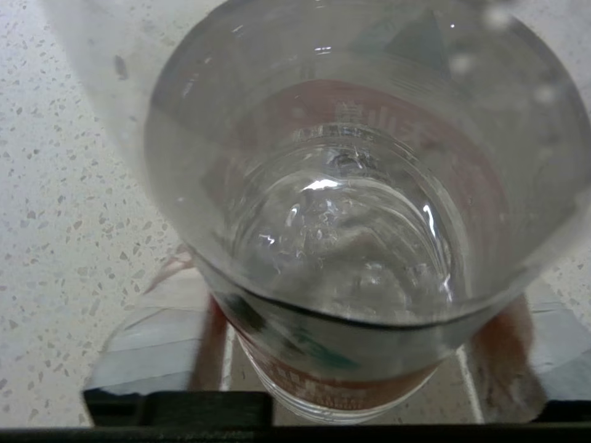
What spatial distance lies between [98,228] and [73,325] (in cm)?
3.9

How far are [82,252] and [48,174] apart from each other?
0.043 meters

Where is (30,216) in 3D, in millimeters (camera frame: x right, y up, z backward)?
(-112, 2, -168)

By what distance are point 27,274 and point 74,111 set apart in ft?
0.257

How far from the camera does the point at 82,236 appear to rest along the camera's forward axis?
16.4 cm

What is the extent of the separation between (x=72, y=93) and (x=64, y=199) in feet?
0.186

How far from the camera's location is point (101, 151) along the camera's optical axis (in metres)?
0.179

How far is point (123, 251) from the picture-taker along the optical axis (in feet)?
0.528

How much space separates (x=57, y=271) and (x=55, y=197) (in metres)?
0.034

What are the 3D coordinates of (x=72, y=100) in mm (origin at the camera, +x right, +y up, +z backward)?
(-106, 58, -190)

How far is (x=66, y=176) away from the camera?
0.175 metres

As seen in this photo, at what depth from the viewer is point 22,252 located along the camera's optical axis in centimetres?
16.2

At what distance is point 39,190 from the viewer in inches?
6.78

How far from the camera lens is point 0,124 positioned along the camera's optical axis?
186mm

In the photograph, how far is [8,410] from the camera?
0.461ft

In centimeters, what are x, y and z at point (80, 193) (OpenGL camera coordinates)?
(-9.2, 1.2, -17.1)

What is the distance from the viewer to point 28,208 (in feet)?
0.556

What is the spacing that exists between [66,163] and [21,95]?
0.049m
